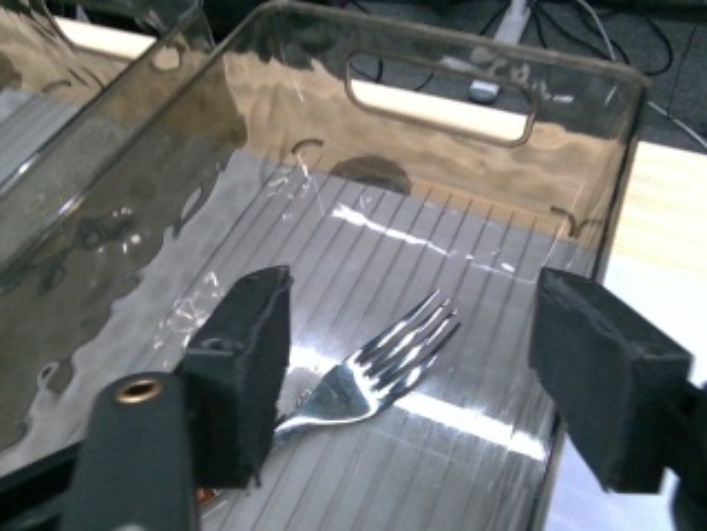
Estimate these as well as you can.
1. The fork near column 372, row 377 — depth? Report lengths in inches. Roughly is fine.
7
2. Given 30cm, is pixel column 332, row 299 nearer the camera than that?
yep
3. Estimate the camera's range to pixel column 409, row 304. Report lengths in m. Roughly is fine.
0.20
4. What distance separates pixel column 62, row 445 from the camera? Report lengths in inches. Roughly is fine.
7
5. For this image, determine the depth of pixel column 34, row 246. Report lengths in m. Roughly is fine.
0.14
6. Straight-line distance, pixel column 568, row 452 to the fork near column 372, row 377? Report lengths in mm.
75
